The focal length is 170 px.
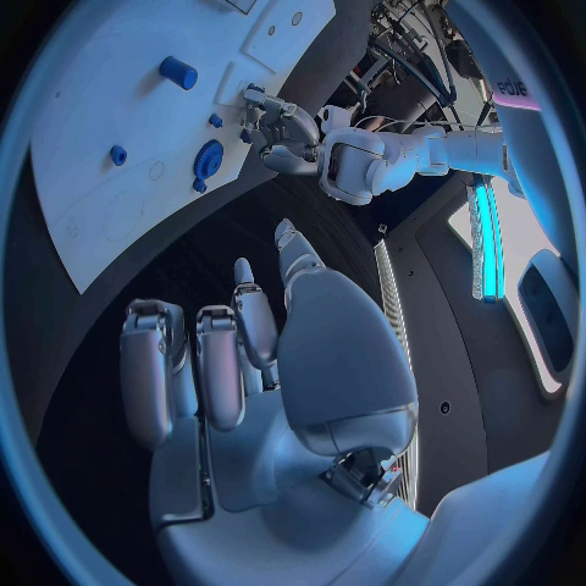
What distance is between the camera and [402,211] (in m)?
2.418

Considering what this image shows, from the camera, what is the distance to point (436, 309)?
131.6 cm

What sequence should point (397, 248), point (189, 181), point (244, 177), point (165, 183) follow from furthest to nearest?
point (397, 248) → point (244, 177) → point (189, 181) → point (165, 183)

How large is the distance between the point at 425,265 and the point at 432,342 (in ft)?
2.939

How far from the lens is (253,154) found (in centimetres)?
39.6

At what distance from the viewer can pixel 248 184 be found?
0.533m

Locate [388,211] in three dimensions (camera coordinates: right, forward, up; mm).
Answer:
(1799, 2496, 1161)

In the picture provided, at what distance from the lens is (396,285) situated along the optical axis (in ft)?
6.670

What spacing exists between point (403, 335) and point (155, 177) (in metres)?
2.100

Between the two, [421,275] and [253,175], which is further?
[421,275]

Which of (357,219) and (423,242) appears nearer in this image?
(423,242)

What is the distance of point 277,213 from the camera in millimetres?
1148

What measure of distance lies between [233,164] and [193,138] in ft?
0.565

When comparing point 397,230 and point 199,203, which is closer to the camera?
point 199,203

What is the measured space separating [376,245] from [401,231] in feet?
1.700

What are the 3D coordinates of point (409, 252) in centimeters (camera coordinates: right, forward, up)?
(181.2, 204.4, 48.7)

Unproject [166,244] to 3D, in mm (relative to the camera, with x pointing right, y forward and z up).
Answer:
(-273, 306, 87)

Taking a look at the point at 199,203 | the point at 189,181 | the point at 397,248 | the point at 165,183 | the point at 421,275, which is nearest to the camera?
the point at 165,183

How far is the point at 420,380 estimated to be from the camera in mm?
1152

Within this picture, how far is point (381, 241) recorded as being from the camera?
9.021 ft

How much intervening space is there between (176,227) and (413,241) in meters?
2.840

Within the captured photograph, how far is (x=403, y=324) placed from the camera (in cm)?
163.7

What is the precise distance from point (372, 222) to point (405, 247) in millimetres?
732
